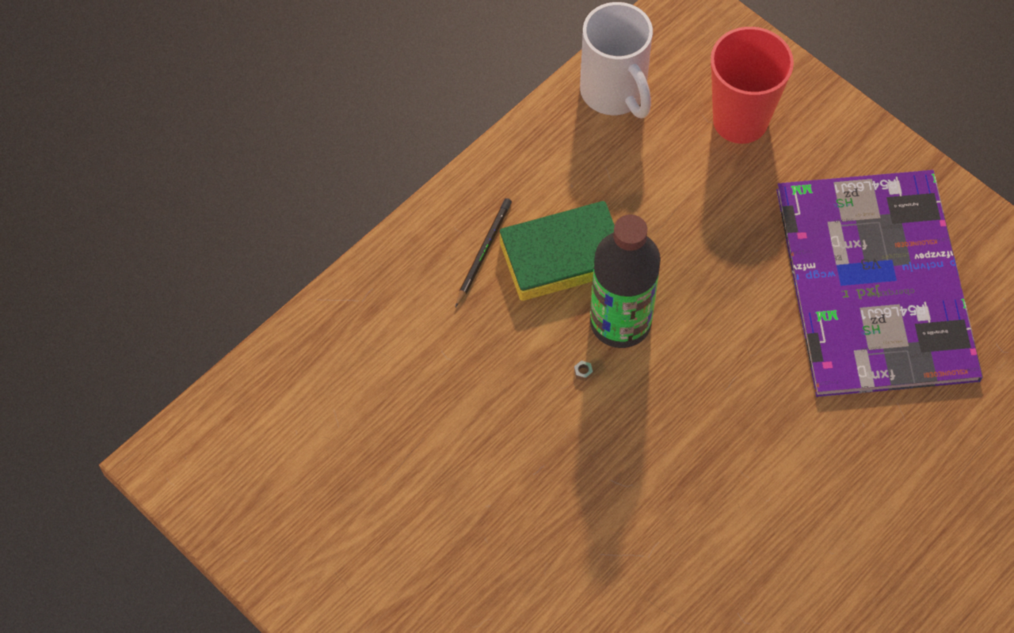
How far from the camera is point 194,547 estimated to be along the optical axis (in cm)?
173.0

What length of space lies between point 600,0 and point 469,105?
26.9 centimetres

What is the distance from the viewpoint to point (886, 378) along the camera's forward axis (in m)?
1.793

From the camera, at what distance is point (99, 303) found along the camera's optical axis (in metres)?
2.562

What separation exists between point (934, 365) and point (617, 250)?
34.5 cm

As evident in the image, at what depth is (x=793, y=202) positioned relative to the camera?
6.178ft

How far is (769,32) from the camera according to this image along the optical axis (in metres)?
1.863

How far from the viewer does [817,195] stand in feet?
6.189

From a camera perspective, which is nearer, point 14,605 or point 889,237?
point 889,237

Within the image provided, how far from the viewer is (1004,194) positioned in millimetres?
2636

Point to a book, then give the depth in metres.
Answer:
(877,284), 1.840 metres

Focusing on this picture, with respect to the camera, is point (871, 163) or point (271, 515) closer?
point (271, 515)

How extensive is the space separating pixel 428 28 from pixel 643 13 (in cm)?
93.3

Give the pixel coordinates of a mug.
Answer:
(616, 74)

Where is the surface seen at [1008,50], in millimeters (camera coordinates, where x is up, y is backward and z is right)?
(391, -2749, 734)

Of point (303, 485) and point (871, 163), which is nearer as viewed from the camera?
point (303, 485)

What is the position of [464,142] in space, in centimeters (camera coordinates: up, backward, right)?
(25.0, -268.0, -6.1)

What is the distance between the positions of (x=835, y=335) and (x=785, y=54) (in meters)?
0.285

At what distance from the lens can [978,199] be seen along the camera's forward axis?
1.898 metres
